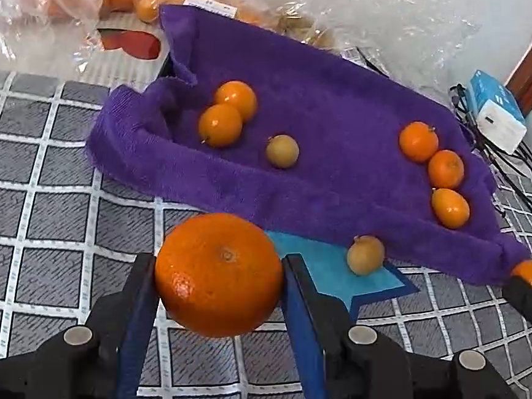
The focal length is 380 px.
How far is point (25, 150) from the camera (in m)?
0.235
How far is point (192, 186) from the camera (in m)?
0.236
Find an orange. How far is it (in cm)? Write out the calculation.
Location: (219, 268)
Opposite edges: (162, 247), (276, 304)
Apparent size = sqrt((276 - 162)**2 + (304 - 247)**2) = 127 px
True size ~ 3.8 cm
Distance from the camera = focal length * true size / apparent size = 380 * 3.8 / 127 = 11.4 cm
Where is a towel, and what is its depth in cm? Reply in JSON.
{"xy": [352, 182], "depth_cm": 30.5}
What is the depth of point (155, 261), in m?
0.114
